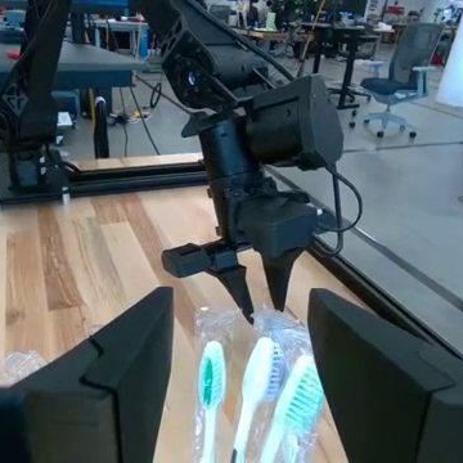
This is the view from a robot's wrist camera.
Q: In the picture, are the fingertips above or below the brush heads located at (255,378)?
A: Above.
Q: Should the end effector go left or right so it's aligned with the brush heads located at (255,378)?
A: Right.
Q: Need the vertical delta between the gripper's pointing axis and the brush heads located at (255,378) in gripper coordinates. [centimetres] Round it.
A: 8 centimetres down.
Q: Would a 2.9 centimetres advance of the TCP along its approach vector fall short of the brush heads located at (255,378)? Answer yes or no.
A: Yes.
